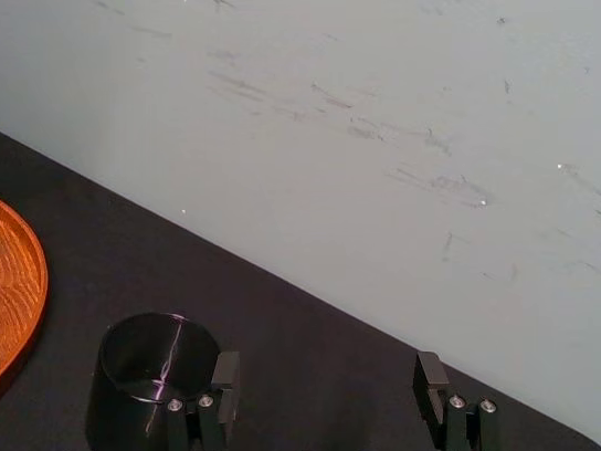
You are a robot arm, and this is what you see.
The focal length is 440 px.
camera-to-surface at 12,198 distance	0.414 metres.
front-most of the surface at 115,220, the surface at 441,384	The surface at 441,384.
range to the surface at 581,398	0.394 metres.
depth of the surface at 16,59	0.474 metres.
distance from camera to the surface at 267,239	0.442 metres.
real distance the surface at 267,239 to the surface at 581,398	0.335 metres.
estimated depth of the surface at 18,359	0.260 metres.
